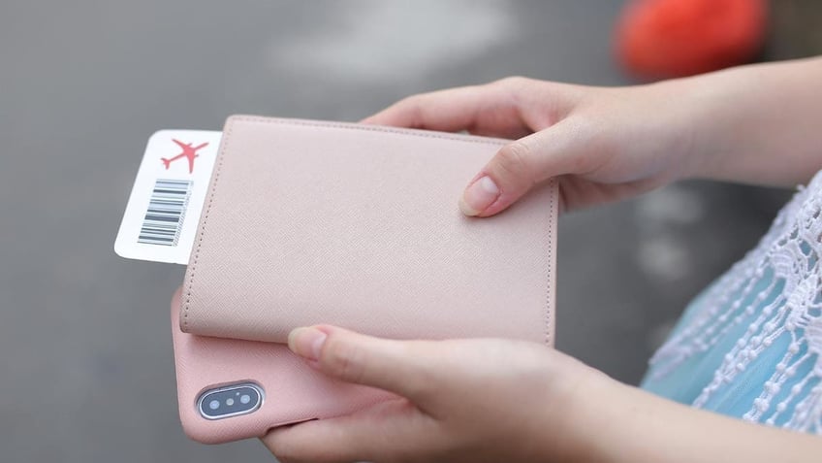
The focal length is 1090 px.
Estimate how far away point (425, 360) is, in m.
0.37
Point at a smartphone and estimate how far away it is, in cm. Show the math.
Position in the image: (253, 386)
Opposite edges: (177, 375), (393, 398)
Size in pixels = sqrt((393 - 177)**2 + (398 - 375)**2) = 217 px
True size ~ 8.3 cm
Distance = focal length * true size / size in pixels = 1090 * 8.3 / 217 = 41.7 cm
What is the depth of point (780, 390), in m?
0.40
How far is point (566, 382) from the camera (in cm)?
37.6
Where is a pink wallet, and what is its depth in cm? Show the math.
Position in the image: (363, 238)
Opposite edges: (200, 223), (552, 255)
Size in pixels = sqrt((552 - 200)**2 + (255 - 223)**2) = 353 px
True size ~ 13.7 cm
Distance = focal length * true size / size in pixels = 1090 * 13.7 / 353 = 42.3 cm
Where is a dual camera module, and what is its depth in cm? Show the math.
Position in the image: (230, 401)
Opposite edges: (197, 408), (262, 394)
Size in pixels = sqrt((262 - 197)**2 + (408 - 394)**2) = 66 px
True size ~ 2.5 cm
Distance = focal length * true size / size in pixels = 1090 * 2.5 / 66 = 41.3 cm
